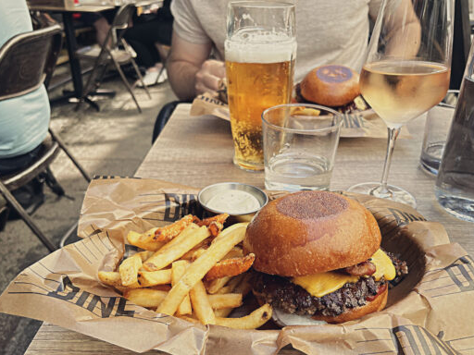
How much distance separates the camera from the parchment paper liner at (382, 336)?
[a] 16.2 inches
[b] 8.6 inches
a
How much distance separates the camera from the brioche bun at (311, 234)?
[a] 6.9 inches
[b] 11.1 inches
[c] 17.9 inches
c
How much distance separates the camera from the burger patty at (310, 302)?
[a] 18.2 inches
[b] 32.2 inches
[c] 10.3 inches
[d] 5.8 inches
a
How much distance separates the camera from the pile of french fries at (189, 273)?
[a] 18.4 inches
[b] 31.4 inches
a
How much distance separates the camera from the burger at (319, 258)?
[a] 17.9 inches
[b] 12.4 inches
a
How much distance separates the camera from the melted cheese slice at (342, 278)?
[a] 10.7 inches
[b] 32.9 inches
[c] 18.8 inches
c
